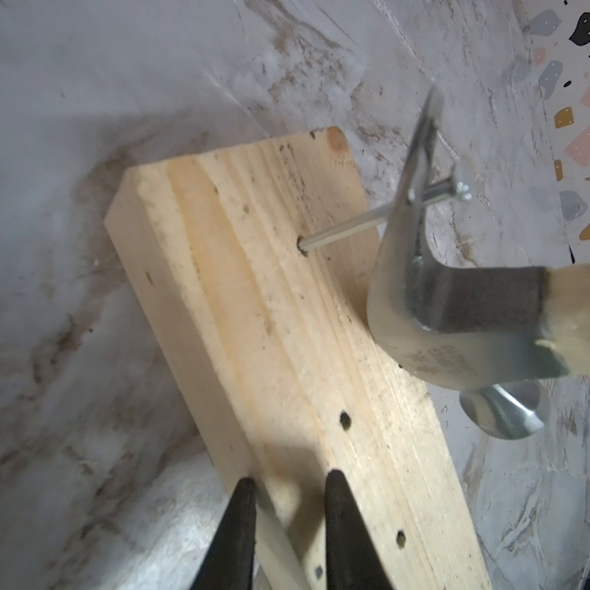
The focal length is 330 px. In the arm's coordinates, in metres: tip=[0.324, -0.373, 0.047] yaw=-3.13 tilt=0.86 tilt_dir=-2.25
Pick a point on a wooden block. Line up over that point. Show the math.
Wooden block: at (272, 333)
Where the gripper would land: (277, 495)
Gap right in the image ~ -0.009 m
Gap up in the image ~ 0.042 m
Image right, in the arm's axes = (cos(yaw), sin(yaw)) = (cos(-3.13), sin(-3.13)) = (-1.000, -0.012)
Image up, in the arm's axes = (-sin(yaw), cos(yaw)) = (0.012, -1.000)
Move = gap right * image right + gap up * image up = -0.009 * (-1.000, -0.012) + 0.042 * (0.012, -1.000) = (0.010, -0.042) m
Goal = tip + move = (0.324, -0.373) + (0.010, -0.042) = (0.334, -0.415) m
Distance to move = sqrt(0.010**2 + (-0.042)**2) = 0.043 m
Lined up already (within 0.02 m)? 0.043 >= 0.02, so no
